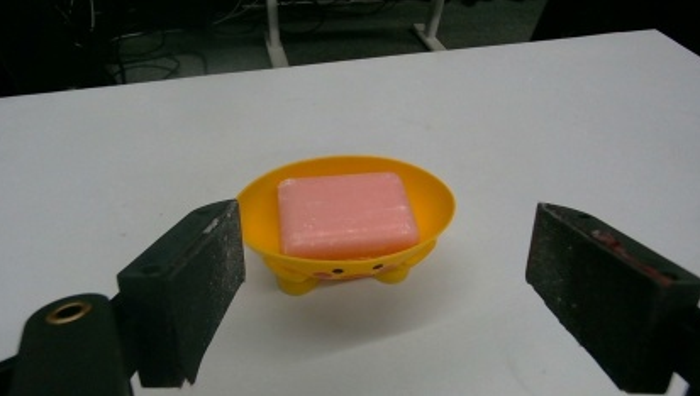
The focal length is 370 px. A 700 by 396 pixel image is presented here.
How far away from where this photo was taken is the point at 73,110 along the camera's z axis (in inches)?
12.68

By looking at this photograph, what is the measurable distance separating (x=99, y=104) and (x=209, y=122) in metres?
0.104

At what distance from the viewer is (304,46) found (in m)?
1.766

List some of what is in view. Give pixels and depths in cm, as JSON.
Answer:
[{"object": "yellow soap dish", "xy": [436, 207], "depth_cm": 22.6}]

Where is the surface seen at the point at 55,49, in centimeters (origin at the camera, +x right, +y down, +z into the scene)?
(-97.2, -48.9, 120.4)

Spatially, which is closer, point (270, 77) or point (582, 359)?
point (582, 359)

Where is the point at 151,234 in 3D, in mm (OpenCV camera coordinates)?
(-136, 25, 251)

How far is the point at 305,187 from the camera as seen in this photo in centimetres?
21.6

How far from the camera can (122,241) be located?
0.245m

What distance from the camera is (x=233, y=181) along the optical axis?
28.6cm

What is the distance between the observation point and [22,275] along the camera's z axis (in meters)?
0.225

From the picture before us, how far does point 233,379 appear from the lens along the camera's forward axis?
0.198 m

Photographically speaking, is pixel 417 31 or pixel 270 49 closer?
pixel 270 49

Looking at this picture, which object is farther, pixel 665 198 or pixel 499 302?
pixel 665 198

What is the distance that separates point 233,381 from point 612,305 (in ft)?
0.618

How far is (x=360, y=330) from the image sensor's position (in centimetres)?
22.0

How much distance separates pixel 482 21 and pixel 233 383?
223.2cm

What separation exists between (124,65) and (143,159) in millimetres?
1582
